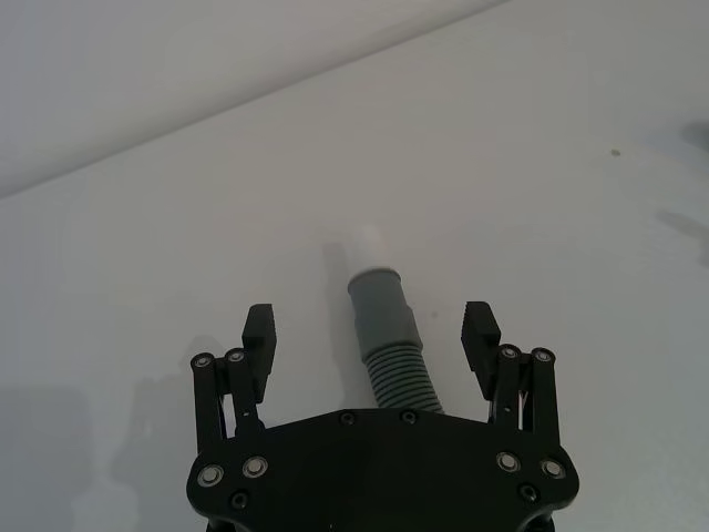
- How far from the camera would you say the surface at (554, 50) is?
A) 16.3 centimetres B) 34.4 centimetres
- B)
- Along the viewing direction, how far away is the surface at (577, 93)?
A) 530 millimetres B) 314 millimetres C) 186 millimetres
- B)
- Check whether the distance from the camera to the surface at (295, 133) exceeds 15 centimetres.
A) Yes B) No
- A)
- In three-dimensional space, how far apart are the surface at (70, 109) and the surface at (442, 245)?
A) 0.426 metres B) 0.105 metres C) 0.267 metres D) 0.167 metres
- C)
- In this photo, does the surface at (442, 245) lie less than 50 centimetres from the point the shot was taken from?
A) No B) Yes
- B)
